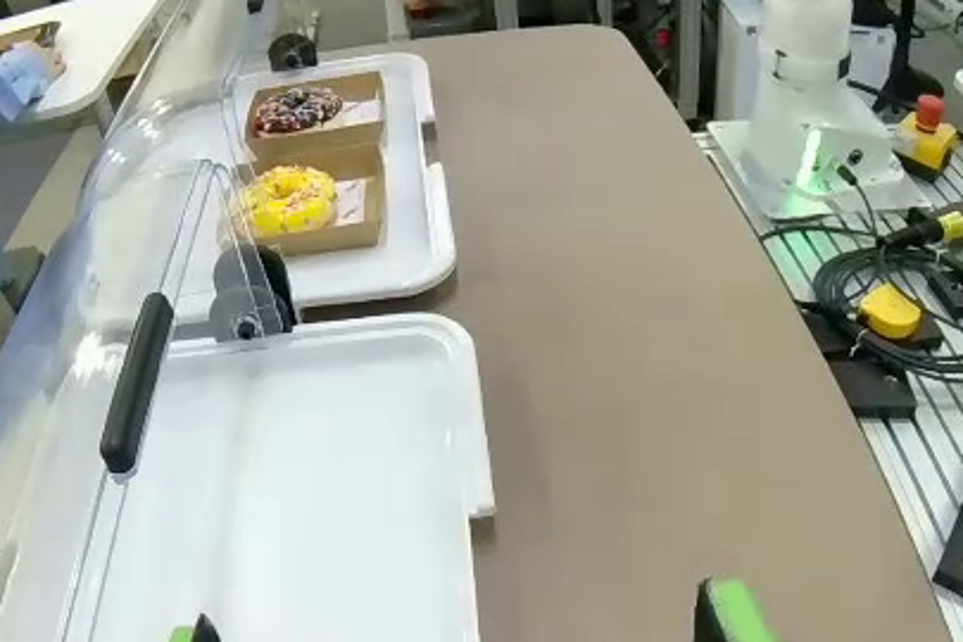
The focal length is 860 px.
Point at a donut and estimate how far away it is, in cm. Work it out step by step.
Location: (296, 110)
Edges: (257, 111), (338, 111)
Apparent size = 338 − 257 = 81 px
Actual size ≈ 8.4 cm
Depth = focal length × actual size ÷ apparent size = 860 × 8.4 ÷ 81 = 89.2 cm
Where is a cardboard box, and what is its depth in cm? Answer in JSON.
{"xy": [360, 127], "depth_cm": 81.5}
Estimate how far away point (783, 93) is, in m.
0.877
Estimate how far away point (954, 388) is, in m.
0.694
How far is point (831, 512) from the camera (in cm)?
46.8
